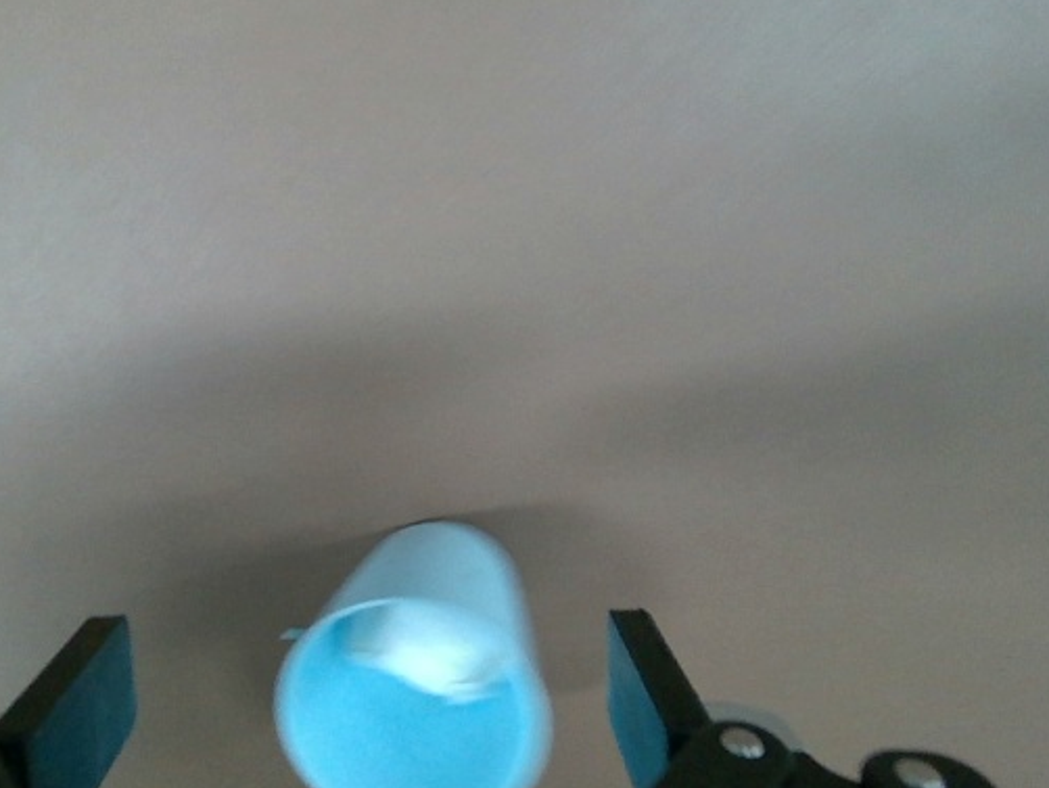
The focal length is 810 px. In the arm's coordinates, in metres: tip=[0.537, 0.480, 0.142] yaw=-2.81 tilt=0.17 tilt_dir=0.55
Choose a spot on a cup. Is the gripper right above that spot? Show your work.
Cup: pixel (410, 699)
Spot straight below the gripper: (456, 432)
Offset right in the picture ≈ -0.009 m
Offset up in the picture ≈ -0.078 m
Picture right, in the arm's axes = (cos(yaw), sin(yaw)) = (cos(-2.81), sin(-2.81)) = (-0.946, -0.326)
Picture up, in the arm's axes = (-sin(yaw), cos(yaw)) = (0.326, -0.946)
Move = offset right × picture right + offset up × picture up = -0.009 × (-0.946, -0.326) + (-0.078) × (0.326, -0.946) = (-0.017, 0.077) m
Goal = tip + move = (0.537, 0.480) + (-0.017, 0.077) = (0.520, 0.557) m
Length of the move = √((-0.017)² + 0.077²) = 0.079 m
Lined up (within 0.02 m)? 0.079 ≥ 0.02, so no
